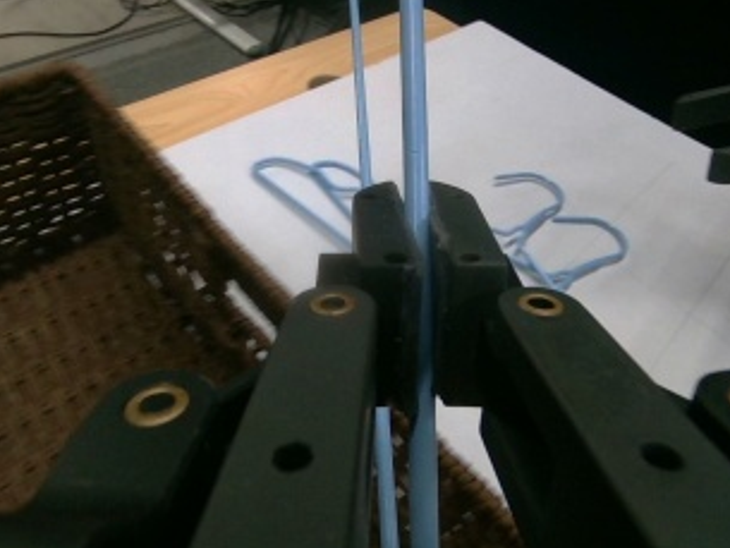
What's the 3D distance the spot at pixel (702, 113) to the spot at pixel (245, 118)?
A string stretched from the spot at pixel (702, 113) to the spot at pixel (245, 118) would measure 36.8 centimetres.
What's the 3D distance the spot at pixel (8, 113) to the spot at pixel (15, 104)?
A string stretched from the spot at pixel (8, 113) to the spot at pixel (15, 104) would measure 0.7 centimetres.
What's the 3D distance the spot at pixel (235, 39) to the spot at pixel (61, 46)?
A string stretched from the spot at pixel (235, 39) to the spot at pixel (61, 46) would measure 53.4 centimetres.
